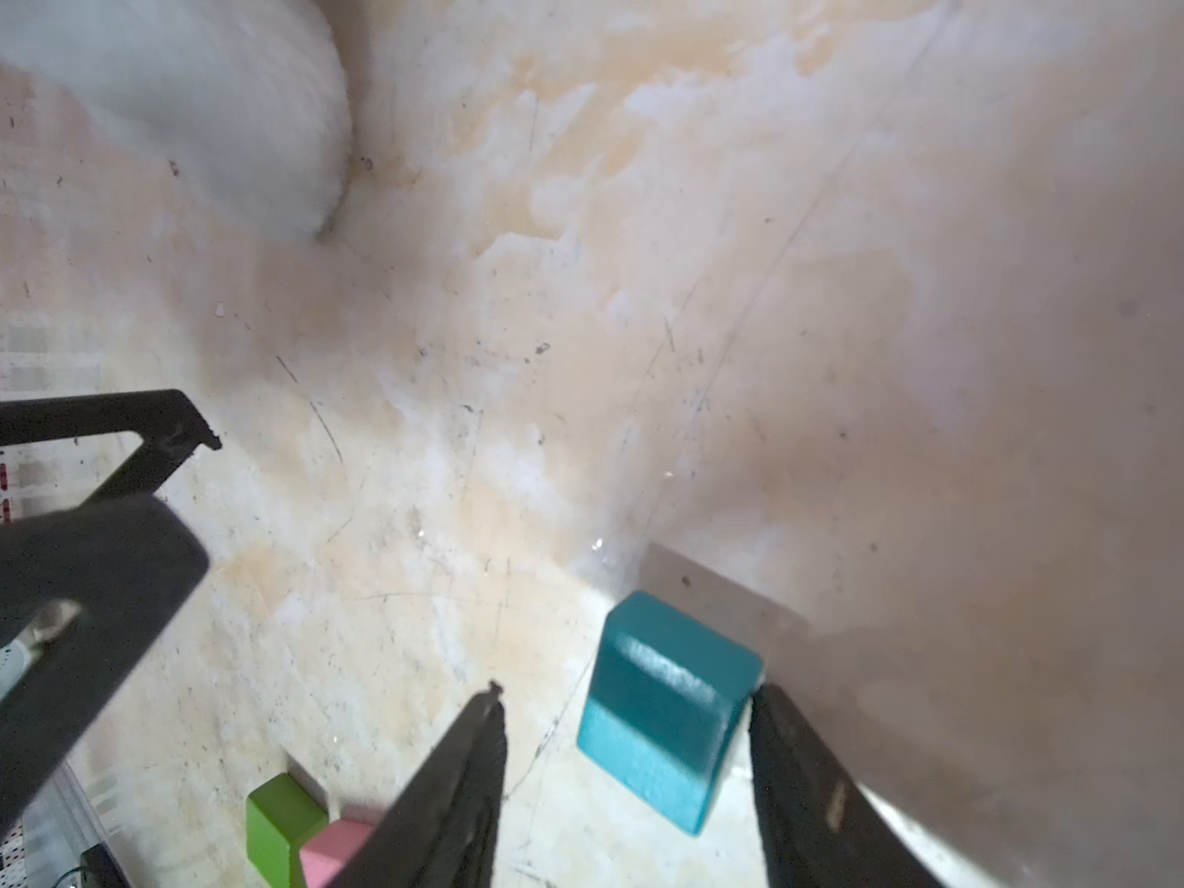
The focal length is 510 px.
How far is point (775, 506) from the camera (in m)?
0.097
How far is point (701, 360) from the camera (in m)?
0.101
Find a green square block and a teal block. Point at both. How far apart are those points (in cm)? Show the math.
Green square block: pixel (287, 819), depth: about 19.0 cm
Teal block: pixel (673, 678), depth: about 9.4 cm
Gap across the image: about 16.3 cm
Depth gap = 19.0 - 9.4 = 9.6 cm
Total distance = sqrt(gap across the image^2 + depth gap^2) = sqrt(16.3^2 + 9.6^2) = 18.9 cm
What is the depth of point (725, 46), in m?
0.093
